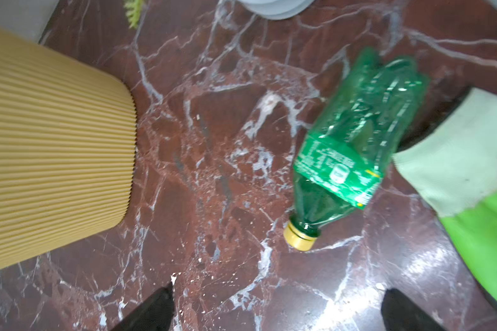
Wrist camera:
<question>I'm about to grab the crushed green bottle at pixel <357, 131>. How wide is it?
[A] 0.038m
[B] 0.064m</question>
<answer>B</answer>
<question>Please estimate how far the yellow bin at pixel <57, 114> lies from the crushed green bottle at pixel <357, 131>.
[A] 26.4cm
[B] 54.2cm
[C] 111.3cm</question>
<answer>A</answer>
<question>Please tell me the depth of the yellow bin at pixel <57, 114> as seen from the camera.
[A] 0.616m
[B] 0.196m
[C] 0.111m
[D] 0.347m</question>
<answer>B</answer>
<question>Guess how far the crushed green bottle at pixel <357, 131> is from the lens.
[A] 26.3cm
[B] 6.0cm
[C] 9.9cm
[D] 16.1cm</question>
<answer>D</answer>
